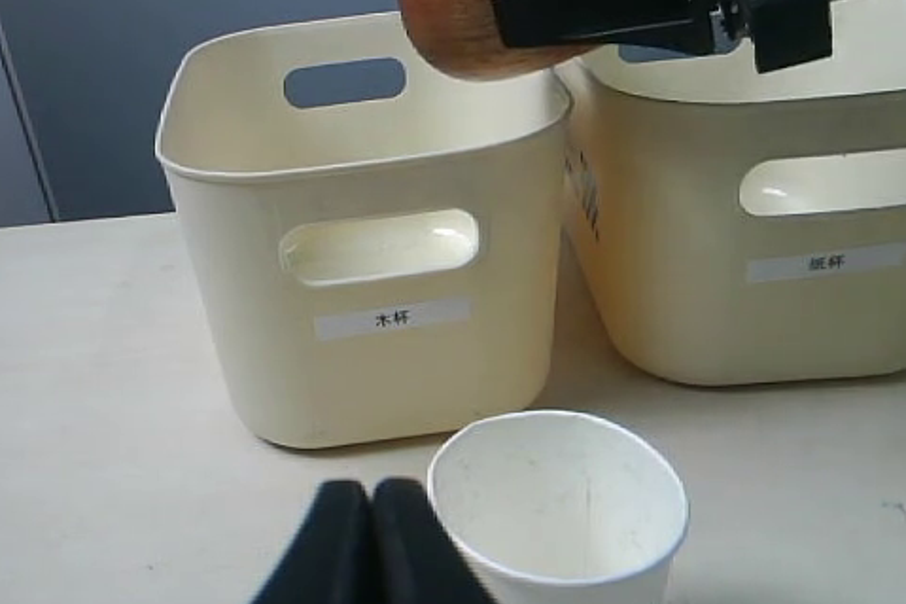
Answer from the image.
Going 77 millimeters along the direction the fingers point: short of the paper cup at column 560, row 544 still?
yes

Is the paper cup at column 560, row 544 located at the right of the gripper, in this picture?
yes

